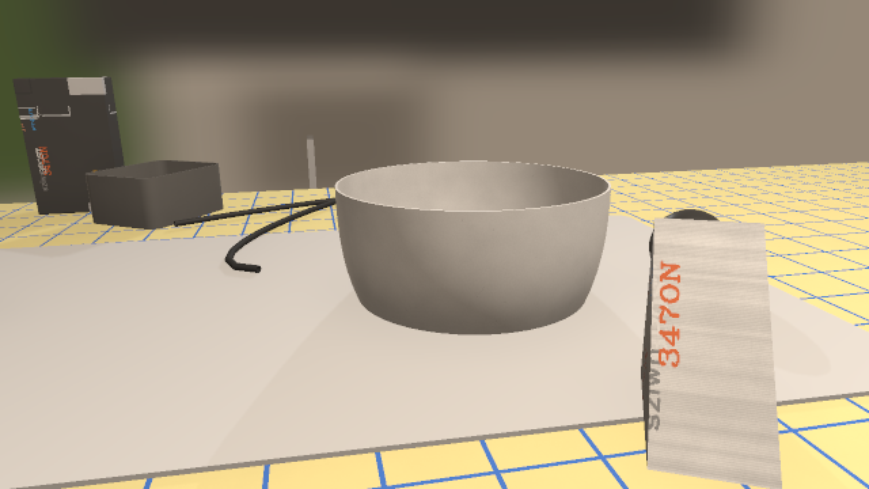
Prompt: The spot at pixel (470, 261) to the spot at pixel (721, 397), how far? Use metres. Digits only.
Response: 0.129

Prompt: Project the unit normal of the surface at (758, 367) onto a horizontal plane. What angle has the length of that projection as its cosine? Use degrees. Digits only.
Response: 45

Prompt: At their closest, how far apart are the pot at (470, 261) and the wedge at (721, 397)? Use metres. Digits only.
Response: 0.054

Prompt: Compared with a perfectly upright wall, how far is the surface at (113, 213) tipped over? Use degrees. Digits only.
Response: 0

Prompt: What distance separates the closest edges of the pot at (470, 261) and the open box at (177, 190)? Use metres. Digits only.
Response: 0.243

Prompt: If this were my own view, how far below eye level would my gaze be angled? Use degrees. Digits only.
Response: 16

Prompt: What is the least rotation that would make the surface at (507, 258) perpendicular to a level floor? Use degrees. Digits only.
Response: 4

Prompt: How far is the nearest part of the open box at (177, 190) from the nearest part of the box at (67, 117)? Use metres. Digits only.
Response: 0.013

